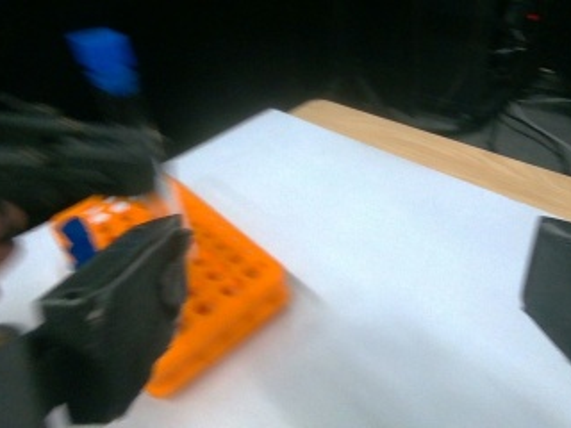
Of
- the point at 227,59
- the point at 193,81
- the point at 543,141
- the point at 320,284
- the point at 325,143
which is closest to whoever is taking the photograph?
the point at 320,284

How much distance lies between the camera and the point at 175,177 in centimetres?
52.7

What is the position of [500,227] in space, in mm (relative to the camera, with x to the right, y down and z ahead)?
(200, 13, 346)

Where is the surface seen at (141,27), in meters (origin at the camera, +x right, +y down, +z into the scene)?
(-0.349, -0.456, 0.971)

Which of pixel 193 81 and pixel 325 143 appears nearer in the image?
pixel 325 143

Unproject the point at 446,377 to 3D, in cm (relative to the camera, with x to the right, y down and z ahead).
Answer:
(11.0, 11.1, 25.5)

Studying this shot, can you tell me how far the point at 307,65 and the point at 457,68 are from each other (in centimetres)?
56.8

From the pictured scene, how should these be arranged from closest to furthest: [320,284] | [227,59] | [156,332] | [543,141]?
[156,332] < [320,284] < [227,59] < [543,141]

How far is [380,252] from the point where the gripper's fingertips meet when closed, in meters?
0.254

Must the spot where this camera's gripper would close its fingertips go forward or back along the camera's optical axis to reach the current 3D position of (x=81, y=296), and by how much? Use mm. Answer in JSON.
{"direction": "back", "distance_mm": 48}

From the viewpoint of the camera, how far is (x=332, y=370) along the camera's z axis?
0.277 meters

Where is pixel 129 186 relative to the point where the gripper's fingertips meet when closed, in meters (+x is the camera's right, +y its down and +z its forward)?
(-0.086, -0.018, 0.064)

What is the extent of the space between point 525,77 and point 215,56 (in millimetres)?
1431

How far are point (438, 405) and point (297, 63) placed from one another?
1.424 metres

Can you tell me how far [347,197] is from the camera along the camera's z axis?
1.393ft

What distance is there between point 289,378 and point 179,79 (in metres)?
1.007

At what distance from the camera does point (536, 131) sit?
1523 millimetres

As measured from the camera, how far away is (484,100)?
1.540 m

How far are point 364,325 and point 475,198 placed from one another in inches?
7.34

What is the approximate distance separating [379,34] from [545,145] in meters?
0.783

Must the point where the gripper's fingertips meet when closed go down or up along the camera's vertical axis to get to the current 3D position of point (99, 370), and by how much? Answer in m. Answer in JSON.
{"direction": "down", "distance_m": 0.019}

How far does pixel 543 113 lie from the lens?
161.4 cm

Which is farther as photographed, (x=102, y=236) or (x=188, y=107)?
(x=188, y=107)

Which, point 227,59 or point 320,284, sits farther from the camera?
point 227,59

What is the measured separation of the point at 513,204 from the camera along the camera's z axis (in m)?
0.365

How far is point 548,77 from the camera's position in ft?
5.765

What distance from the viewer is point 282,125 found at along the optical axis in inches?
23.02
